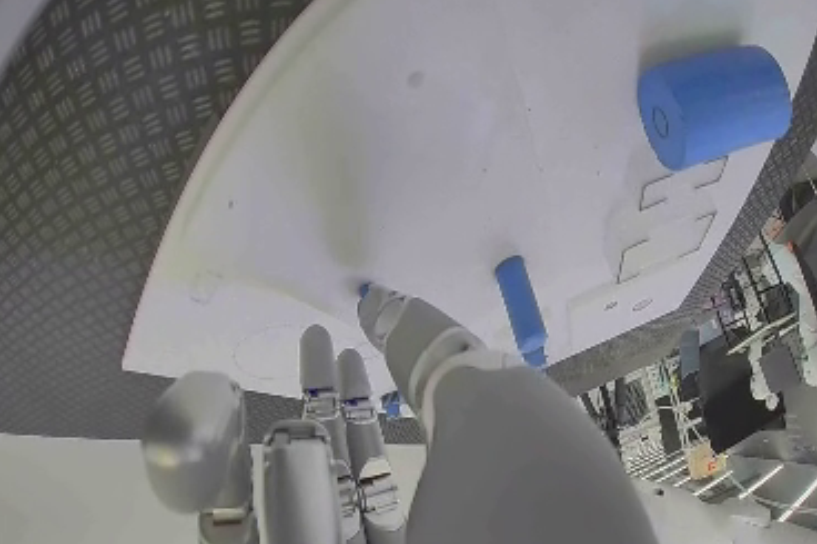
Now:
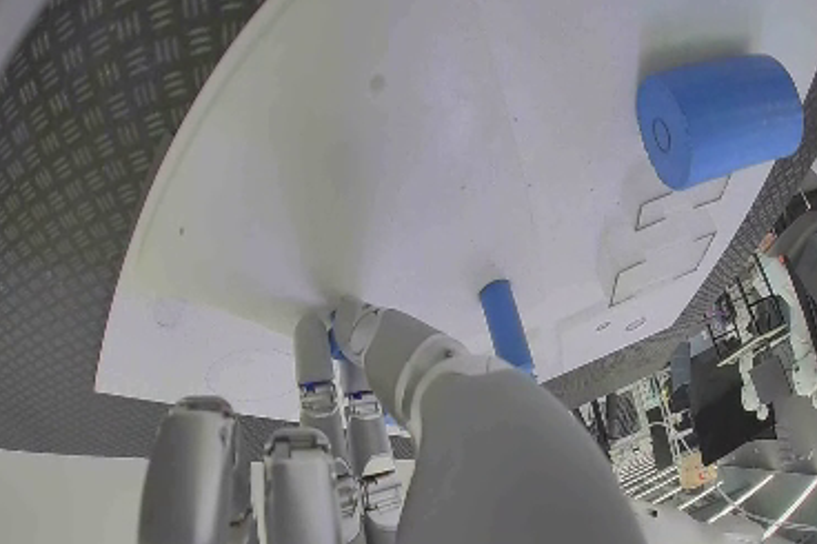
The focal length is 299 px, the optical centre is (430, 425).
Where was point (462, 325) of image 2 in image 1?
[479, 300]
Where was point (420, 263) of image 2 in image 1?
[443, 241]
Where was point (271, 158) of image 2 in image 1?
[316, 141]
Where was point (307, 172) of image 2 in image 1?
[346, 154]
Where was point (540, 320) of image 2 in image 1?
[551, 299]
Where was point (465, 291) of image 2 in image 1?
[482, 268]
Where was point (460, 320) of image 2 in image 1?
[477, 296]
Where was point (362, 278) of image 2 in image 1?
[390, 259]
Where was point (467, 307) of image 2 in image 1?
[484, 283]
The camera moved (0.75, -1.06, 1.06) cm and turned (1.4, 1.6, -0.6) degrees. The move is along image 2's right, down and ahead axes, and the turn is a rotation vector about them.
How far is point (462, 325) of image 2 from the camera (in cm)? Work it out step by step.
Match in image 1: (479, 300)
Lens distortion: too large to triangulate
Depth ~ 18.7 cm
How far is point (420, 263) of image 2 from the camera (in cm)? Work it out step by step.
Match in image 1: (443, 241)
Lens distortion: too large to triangulate
Depth ~ 12.8 cm
